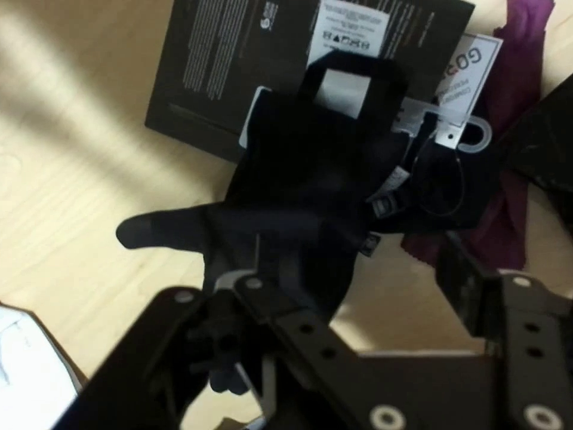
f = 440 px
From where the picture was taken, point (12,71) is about 0.27 metres away.
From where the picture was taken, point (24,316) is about 0.33 metres away.
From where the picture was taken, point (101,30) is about 0.26 metres away.
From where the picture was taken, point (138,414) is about 0.08 metres away.
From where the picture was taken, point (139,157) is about 0.29 metres away.
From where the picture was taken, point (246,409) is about 0.36 metres away.
